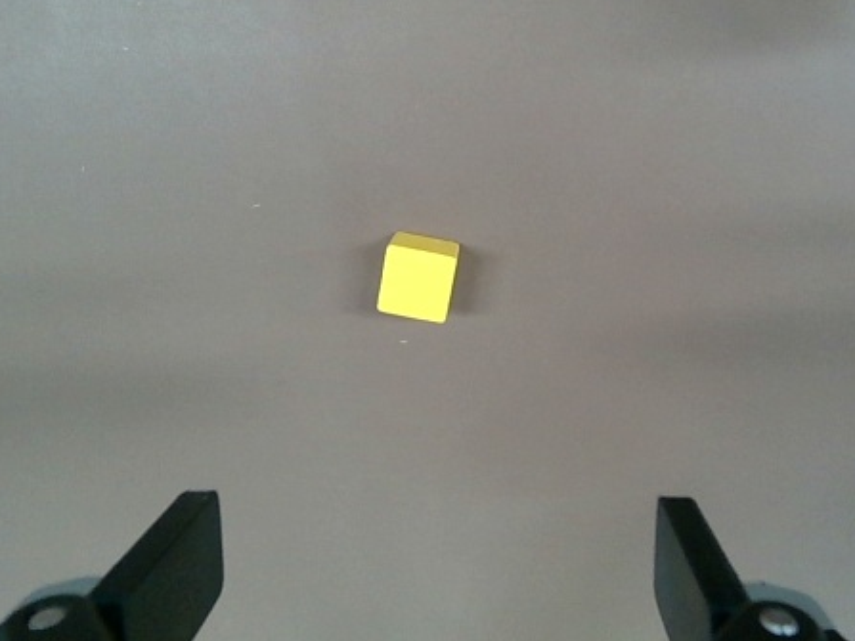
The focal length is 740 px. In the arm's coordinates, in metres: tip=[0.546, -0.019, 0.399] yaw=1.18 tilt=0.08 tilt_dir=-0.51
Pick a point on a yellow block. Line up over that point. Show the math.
Yellow block: at (417, 278)
Spot straight below the gripper: (479, 224)
Error right in the image ≈ -0.043 m
Error up in the image ≈ -0.031 m
Image right, in the arm's axes = (cos(yaw), sin(yaw)) = (cos(1.18), sin(1.18)) = (0.381, 0.925)
Image up, in the arm's axes = (-sin(yaw), cos(yaw)) = (-0.925, 0.381)
Move = error right × image right + error up × image up = -0.043 × (0.381, 0.925) + (-0.031) × (-0.925, 0.381) = (0.012, -0.052) m
Target = tip + move = (0.546, -0.019) + (0.012, -0.052) = (0.558, -0.071) m
Length of the move = √(0.012² + (-0.052)²) = 0.053 m
Lined up to begin with (within 0.02 m)? 0.053 ≥ 0.02, so no
